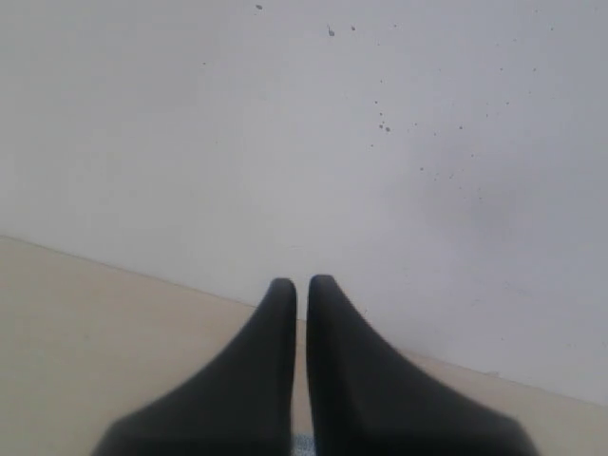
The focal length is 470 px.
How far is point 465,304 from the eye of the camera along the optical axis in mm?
696

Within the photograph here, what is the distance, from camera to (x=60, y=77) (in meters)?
0.626

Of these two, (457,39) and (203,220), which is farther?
(203,220)

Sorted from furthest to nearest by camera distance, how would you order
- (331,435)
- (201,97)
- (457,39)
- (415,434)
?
(201,97) → (457,39) → (331,435) → (415,434)

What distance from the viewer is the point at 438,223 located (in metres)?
0.657

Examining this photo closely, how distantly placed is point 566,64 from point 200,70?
453 millimetres

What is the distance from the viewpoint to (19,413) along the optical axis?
44.2 cm

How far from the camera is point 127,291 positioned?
670 mm

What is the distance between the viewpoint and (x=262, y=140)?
2.083 feet

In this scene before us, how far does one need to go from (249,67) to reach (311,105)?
0.093 meters

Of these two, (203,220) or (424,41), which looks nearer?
(424,41)

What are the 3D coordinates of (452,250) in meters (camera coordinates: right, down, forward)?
(0.215, 0.062, 0.669)

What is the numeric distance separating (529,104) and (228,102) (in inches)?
15.14

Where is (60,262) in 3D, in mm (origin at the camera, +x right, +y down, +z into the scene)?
(-352, 81, 687)

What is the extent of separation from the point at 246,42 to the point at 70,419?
461mm

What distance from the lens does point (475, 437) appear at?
0.052m

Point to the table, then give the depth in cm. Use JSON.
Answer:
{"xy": [94, 332], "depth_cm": 57.3}

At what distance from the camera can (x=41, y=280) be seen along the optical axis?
0.638m
